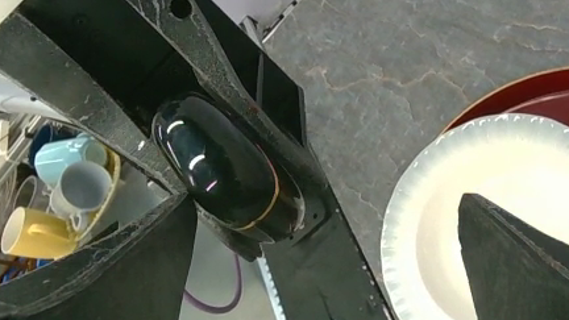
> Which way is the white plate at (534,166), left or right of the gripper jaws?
Right.
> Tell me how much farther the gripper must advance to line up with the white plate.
Around 17.2 cm.
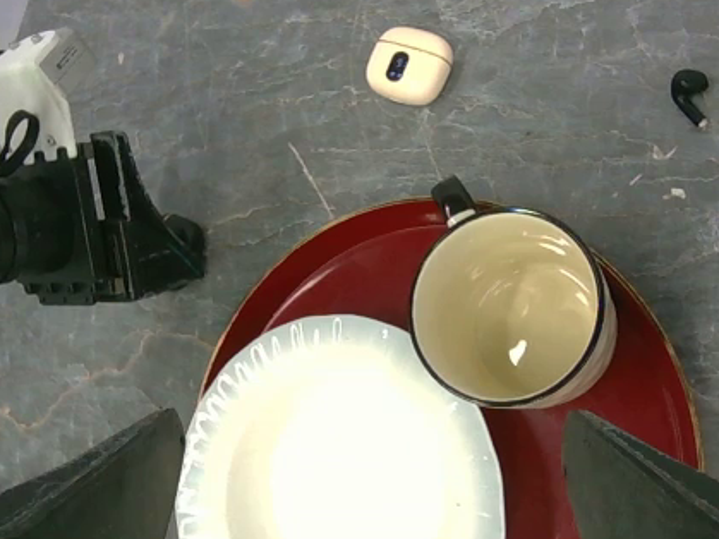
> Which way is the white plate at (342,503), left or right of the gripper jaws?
Left.
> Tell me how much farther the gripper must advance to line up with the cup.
Around 17.3 cm.
